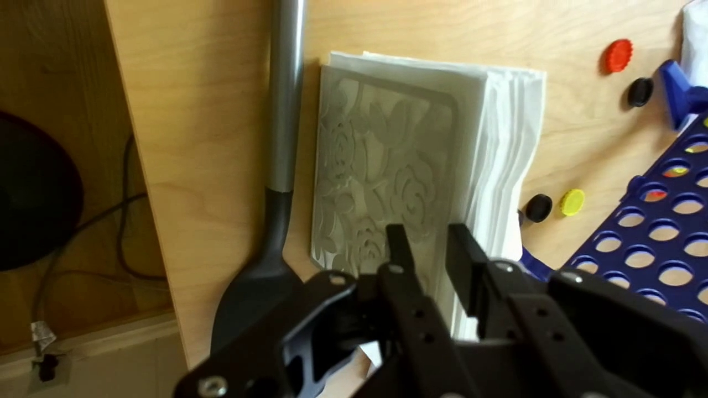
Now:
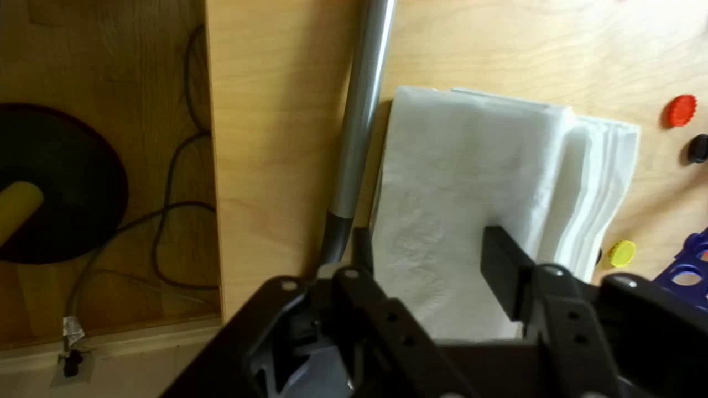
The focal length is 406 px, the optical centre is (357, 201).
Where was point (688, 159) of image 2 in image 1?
[629, 104]
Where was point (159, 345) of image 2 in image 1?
[137, 340]
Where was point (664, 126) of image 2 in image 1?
[602, 72]
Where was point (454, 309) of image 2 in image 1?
hidden
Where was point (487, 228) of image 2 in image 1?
moved
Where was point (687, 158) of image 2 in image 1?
[628, 103]
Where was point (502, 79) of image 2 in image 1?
[435, 36]
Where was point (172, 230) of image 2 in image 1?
[135, 223]
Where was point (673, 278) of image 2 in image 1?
[619, 221]
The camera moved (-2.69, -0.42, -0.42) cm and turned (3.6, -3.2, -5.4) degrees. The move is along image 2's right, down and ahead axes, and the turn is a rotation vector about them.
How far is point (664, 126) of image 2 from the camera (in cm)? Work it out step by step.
Same point in image 1: (602, 72)
Lens distortion: small
Without the rotation = (602, 72) rotated by (-3.6, 3.2, 5.4) degrees = (640, 120)
Shift in x = 640 - 664 = -24 px
Pixels from centre = 640 - 357 = 283 px
Depth = (focal length · move right - pixels from centre · move ahead) / shift = (406 · (-2.69) - 283 · (-0.42)) / (-24) = (-1092.14 - (-118.86)) / (-24) = -973.28 / (-24) = 40.6 cm
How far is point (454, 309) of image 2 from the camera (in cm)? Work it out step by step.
Same point in image 1: hidden, so can't triangulate
Depth ≈ 18.7 cm
